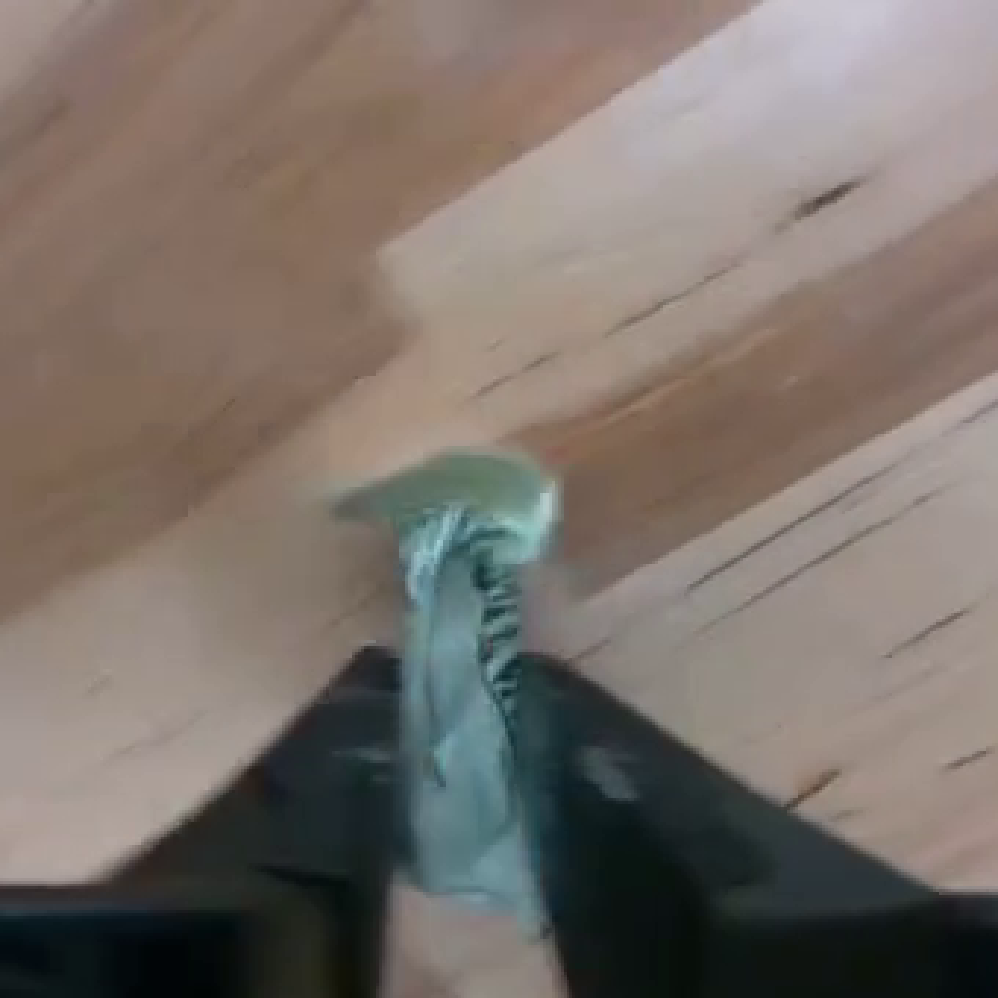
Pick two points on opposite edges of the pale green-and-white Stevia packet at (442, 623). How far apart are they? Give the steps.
Actual size ≈ 4.6 cm
Endpoints: (431, 892), (450, 452)
Apparent size = √((450 − 431)² + (892 − 452)²) = 440 px
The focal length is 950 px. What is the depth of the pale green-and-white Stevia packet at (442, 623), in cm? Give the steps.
Distance from the camera = focal length × actual size ÷ apparent size = 950 × 4.6 ÷ 440 = 9.9 cm
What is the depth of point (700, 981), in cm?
5.8
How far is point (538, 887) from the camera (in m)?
0.093
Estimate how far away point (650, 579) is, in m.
0.100
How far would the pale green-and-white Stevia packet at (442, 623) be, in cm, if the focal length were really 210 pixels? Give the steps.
Distance from the camera = focal length × actual size ÷ apparent size = 210 × 4.6 ÷ 440 = 2.2 cm
